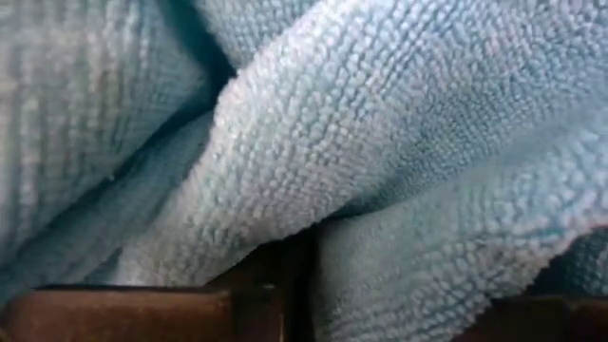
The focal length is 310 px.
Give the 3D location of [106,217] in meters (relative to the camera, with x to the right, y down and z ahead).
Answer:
(-0.044, 0.009, 0.067)

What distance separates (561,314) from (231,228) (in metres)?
0.054

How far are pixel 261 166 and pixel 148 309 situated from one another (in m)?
0.032

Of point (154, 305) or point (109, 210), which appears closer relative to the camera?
point (154, 305)

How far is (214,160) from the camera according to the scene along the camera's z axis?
0.201 feet

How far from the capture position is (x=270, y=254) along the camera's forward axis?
0.070 metres

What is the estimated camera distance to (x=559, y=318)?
35 mm

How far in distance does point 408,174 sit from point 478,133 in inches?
0.65

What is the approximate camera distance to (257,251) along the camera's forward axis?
74mm

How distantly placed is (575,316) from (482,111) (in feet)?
0.136

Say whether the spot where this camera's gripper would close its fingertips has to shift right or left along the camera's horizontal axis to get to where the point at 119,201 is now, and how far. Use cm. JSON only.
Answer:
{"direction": "left", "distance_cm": 5.1}

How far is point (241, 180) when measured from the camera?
0.200 ft

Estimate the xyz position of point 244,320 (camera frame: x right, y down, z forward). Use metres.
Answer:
(-0.008, 0.019, 0.040)

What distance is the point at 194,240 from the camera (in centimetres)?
6.4

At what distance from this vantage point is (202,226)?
6.3cm

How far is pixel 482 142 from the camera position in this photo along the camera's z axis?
2.50 inches

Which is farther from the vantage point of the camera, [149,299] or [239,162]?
[239,162]

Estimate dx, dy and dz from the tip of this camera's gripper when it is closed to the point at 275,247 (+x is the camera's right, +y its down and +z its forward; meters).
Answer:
(-0.018, -0.001, -0.033)

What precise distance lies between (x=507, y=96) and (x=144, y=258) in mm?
83

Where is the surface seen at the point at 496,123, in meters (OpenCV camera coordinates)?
(0.039, -0.011, 0.063)

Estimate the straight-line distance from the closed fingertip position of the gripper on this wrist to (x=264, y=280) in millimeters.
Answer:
52

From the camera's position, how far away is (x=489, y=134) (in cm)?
6.3

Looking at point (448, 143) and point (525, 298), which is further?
point (448, 143)
